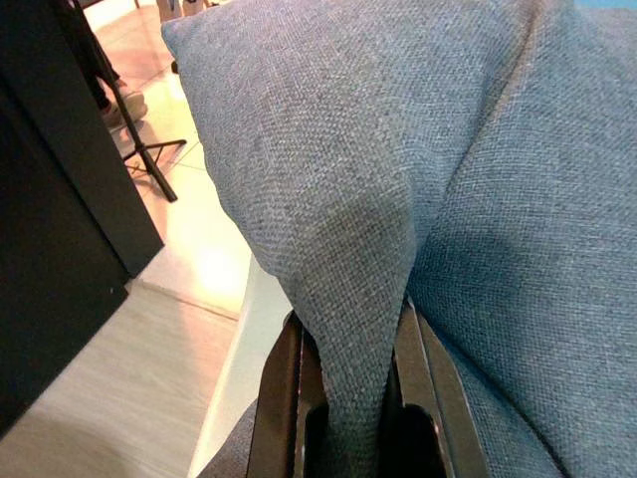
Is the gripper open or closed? The gripper is closed on the material held between its jaws.
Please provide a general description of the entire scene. A large piece of blue-grey woven fabric, possibly a cushion, fills much of the view and is pinched between the dark jaws of a gripper. A pale edge is visible beneath it, and a black, flat-sided object stands on the left. In the background, a black stand with splayed legs rests on a light, shiny floor.
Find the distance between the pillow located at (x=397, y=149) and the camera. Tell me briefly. Roughly 0.081 m from the viewpoint.
